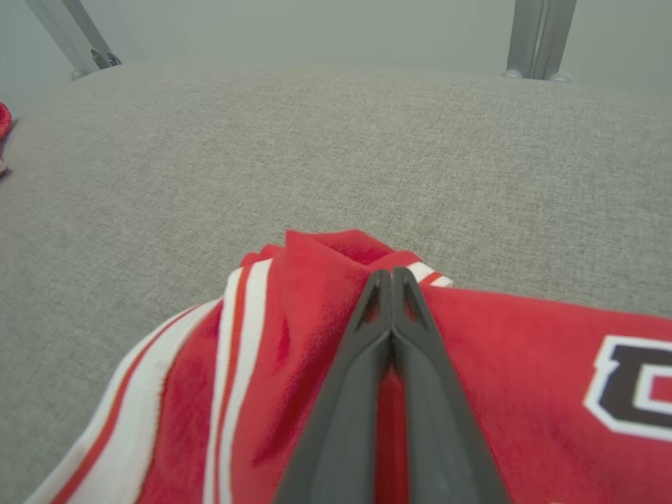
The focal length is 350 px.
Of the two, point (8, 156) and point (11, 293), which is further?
point (8, 156)

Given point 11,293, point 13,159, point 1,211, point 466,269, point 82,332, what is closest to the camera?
point 466,269

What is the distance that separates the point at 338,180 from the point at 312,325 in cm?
11.7

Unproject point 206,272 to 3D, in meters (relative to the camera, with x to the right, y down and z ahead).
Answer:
(-0.060, 0.010, 0.169)

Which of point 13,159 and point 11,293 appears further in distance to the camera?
point 13,159

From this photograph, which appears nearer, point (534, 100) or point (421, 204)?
point (421, 204)

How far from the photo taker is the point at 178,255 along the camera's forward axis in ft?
0.592

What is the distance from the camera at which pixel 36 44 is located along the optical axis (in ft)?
2.506

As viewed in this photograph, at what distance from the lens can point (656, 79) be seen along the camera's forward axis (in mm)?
399

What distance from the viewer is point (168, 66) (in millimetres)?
385

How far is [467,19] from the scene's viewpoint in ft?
1.544

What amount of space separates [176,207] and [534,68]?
0.527 metres

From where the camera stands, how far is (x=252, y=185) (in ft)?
0.666

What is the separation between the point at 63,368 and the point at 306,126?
18.2cm

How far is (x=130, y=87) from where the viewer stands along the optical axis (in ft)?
1.171

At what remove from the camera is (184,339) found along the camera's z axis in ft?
0.356

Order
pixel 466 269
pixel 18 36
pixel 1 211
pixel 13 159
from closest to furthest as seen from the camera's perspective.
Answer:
pixel 466 269, pixel 1 211, pixel 13 159, pixel 18 36

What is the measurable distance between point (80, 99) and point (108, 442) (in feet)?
1.273

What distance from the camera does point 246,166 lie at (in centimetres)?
21.6

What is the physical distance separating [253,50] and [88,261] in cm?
65.7

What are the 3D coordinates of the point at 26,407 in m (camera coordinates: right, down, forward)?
(-0.127, 0.064, 0.150)

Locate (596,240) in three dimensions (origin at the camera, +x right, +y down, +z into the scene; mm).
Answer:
(109, -5, 133)

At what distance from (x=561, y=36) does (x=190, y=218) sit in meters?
0.526
